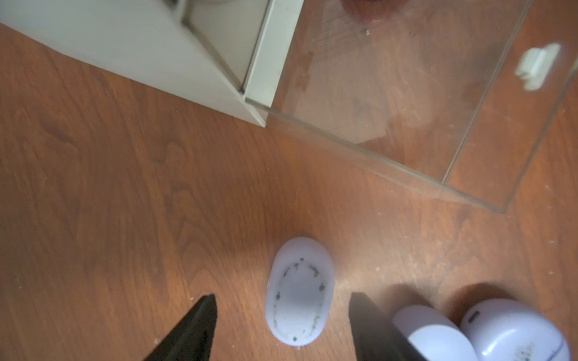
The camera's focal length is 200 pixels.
Weighing the tabletop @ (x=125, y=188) against the lavender case for camera distance, the nearer is the lavender case.
Side to side, the width of the lavender case is about 39 millimeters.
The distance of the lavender case @ (x=299, y=294) from the tabletop is about 150 millimeters.
